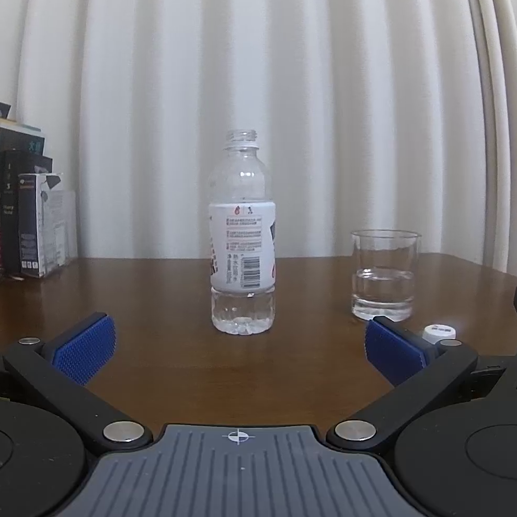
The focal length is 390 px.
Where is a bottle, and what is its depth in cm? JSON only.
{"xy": [243, 214], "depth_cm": 31.5}
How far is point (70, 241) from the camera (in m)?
0.630
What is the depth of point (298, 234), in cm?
75.3
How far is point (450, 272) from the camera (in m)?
0.545
